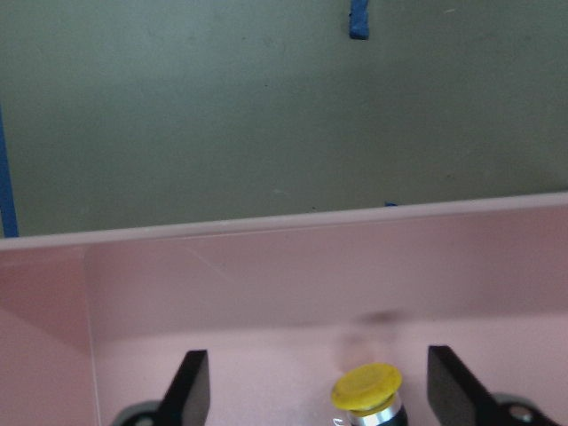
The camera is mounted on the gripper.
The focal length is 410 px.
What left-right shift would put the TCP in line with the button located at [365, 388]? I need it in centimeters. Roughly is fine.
Right 3 centimeters
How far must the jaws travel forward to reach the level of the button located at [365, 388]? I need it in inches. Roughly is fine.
2 inches
